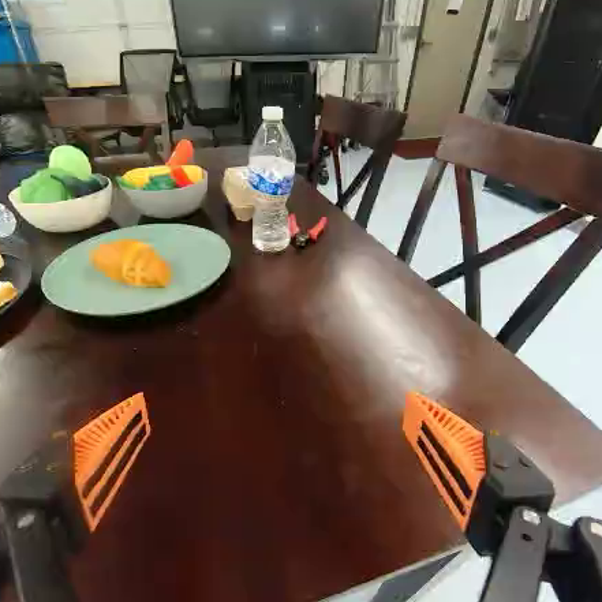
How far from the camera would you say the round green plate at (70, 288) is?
43.4 cm
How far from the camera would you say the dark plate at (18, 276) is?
46.1 cm
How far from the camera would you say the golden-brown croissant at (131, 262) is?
42.7 cm
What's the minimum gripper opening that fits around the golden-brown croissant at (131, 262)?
6.0 cm
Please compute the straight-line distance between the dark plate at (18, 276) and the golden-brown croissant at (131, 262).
18.3 cm
